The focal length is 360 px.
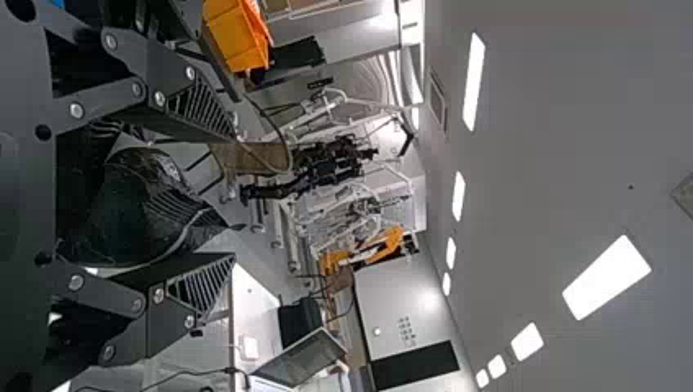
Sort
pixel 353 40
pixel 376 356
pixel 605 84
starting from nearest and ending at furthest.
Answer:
pixel 605 84
pixel 353 40
pixel 376 356

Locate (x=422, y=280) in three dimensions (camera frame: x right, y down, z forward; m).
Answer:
(1.627, 1.989, 8.210)

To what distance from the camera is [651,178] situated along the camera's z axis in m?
2.070

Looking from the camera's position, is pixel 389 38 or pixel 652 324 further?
pixel 389 38

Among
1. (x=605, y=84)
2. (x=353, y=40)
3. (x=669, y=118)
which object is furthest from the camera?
(x=353, y=40)

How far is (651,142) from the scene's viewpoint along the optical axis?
2.004 metres

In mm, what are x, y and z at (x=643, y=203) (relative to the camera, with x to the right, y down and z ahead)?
(1808, 56, 2186)

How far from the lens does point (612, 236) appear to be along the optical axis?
2543 millimetres

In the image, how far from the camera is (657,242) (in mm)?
2148

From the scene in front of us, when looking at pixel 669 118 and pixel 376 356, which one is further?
pixel 376 356

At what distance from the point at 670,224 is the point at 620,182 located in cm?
38.9

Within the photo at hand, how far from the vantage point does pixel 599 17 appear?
213.9cm

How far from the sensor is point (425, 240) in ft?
27.379

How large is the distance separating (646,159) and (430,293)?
661.2 centimetres

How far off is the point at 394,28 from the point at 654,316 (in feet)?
14.293

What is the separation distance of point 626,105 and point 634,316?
1520 millimetres

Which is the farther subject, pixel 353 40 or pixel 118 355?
pixel 353 40

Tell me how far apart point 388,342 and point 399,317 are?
586 millimetres

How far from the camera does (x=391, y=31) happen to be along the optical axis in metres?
5.005

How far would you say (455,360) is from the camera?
8.074 metres

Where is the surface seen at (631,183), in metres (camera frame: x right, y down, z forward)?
(1.770, -0.067, 2.228)

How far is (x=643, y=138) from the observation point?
2052mm

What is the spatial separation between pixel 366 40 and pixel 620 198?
3775 millimetres
